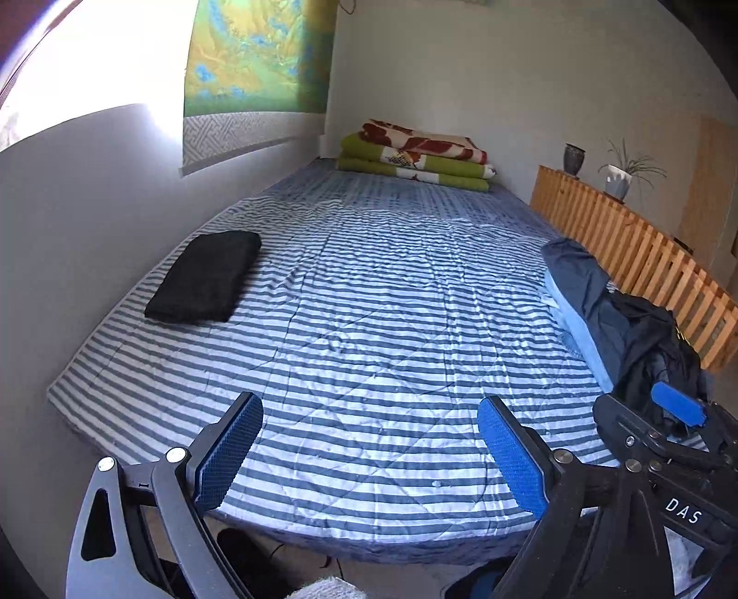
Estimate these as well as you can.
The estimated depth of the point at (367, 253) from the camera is 79.9 cm.
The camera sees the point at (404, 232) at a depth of 94.7 cm.
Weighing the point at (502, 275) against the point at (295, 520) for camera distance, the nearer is the point at (295, 520).
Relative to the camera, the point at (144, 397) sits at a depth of 36.4 cm.
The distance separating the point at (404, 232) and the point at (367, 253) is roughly 22.1 cm.
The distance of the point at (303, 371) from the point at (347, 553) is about 29.7 cm.
